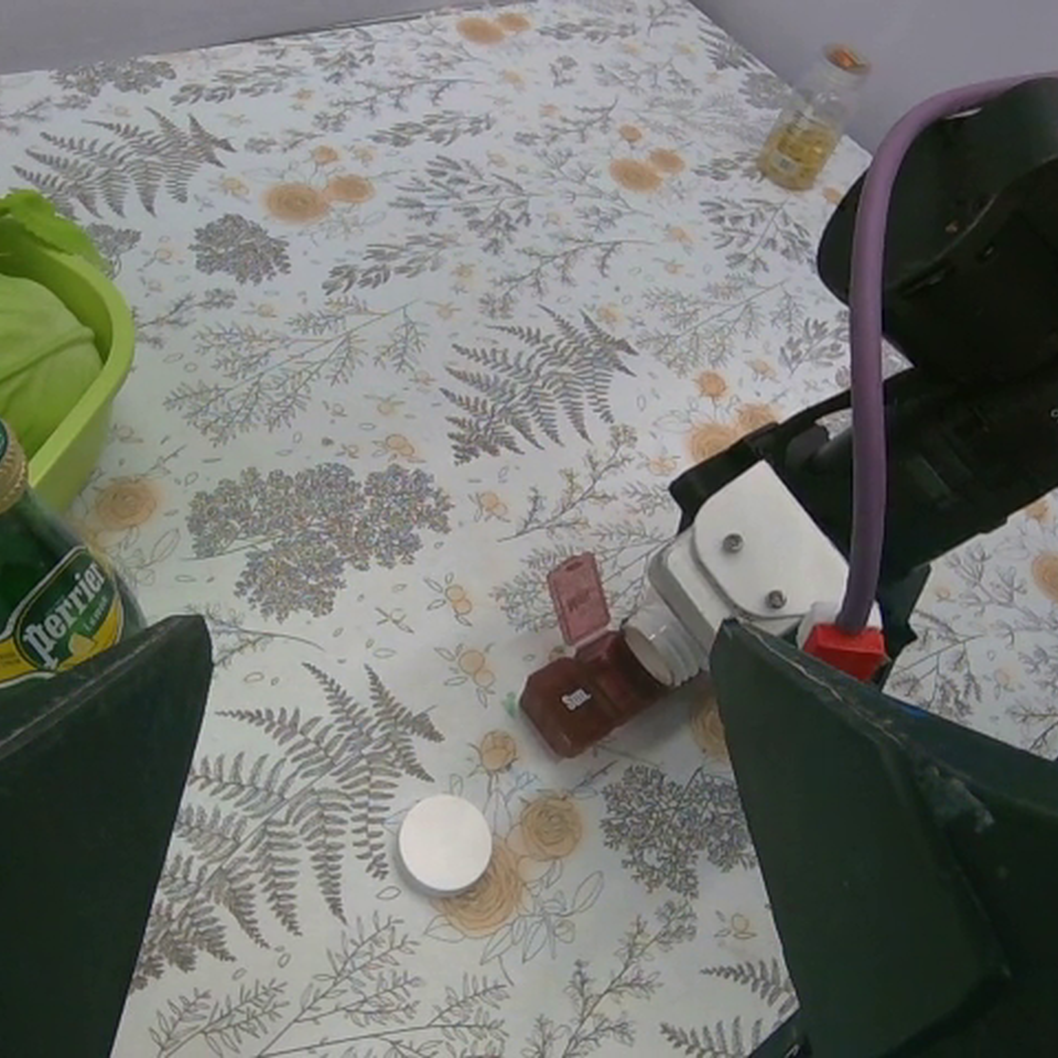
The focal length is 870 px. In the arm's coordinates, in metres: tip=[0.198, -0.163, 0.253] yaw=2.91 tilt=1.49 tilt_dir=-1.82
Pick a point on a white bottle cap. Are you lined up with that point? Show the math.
White bottle cap: at (446, 836)
Going straight down, the gripper lands at: (332, 919)
Offset right in the image ≈ 0.042 m
Offset up in the image ≈ 0.031 m
Image right, in the arm's axes = (cos(yaw), sin(yaw)) = (cos(2.91), sin(2.91)) = (-0.973, 0.230)
Image up, in the arm's axes = (-sin(yaw), cos(yaw)) = (-0.230, -0.973)
Move = offset right · image right + offset up · image up = 0.042 · (-0.973, 0.230) + 0.031 · (-0.230, -0.973) = (-0.048, -0.021) m
New position = tip + move = (0.198, -0.163) + (-0.048, -0.021) = (0.150, -0.184) m
Distance to move = √((-0.048)² + (-0.021)²) = 0.052 m
Lined up (within 0.02 m)? 0.052 ≥ 0.02, so no
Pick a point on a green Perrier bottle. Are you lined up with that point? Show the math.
Green Perrier bottle: at (25, 605)
Going straight down, the gripper lands at: (332, 919)
Offset right in the image ≈ -0.104 m
Offset up in the image ≈ 0.052 m
Image right, in the arm's axes = (cos(yaw), sin(yaw)) = (cos(2.91), sin(2.91)) = (-0.973, 0.230)
Image up, in the arm's axes = (-sin(yaw), cos(yaw)) = (-0.230, -0.973)
Move = offset right · image right + offset up · image up = -0.104 · (-0.973, 0.230) + 0.052 · (-0.230, -0.973) = (0.089, -0.075) m
New position = tip + move = (0.198, -0.163) + (0.089, -0.075) = (0.287, -0.238) m
Distance to move = √(0.089² + (-0.075)²) = 0.116 m
Lined up (within 0.02 m)? 0.116 ≥ 0.02, so no
